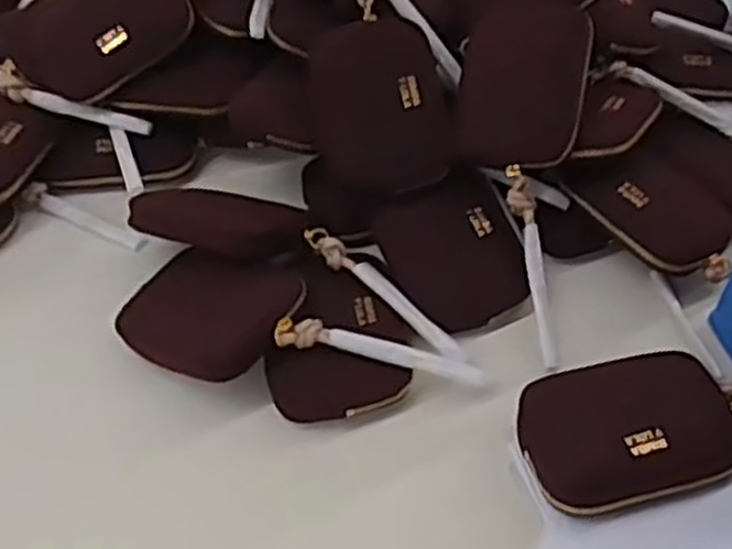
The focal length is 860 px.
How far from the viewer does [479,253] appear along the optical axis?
21.88 inches

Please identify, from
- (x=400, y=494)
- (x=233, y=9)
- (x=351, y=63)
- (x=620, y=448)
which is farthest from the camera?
(x=233, y=9)

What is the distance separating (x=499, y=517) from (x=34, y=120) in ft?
1.46

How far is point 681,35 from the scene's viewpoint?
2.031ft

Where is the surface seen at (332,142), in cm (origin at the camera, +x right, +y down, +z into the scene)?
(-2.1, -8.8, 57.8)

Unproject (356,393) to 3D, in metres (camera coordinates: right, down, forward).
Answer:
(-0.005, 0.069, 0.509)

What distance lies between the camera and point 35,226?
65.6cm

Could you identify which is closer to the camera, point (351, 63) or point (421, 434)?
point (421, 434)

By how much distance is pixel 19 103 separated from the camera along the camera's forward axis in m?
0.66

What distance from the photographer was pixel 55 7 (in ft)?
2.18

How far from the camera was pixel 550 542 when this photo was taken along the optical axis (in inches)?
17.36

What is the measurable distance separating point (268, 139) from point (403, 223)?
4.38 inches

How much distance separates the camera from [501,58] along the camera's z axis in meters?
0.56

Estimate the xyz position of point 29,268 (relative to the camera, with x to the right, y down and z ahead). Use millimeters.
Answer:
(-238, -5, 650)

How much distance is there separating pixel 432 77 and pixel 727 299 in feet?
0.78

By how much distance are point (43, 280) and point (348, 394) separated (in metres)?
0.27

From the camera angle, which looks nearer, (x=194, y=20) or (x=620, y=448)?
(x=620, y=448)

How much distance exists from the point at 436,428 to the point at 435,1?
1.045ft

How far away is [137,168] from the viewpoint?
64.4cm

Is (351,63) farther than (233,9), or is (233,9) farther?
(233,9)

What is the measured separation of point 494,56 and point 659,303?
0.643 feet

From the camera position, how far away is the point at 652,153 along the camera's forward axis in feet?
1.88

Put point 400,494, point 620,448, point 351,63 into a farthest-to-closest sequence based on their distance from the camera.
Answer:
point 351,63, point 400,494, point 620,448
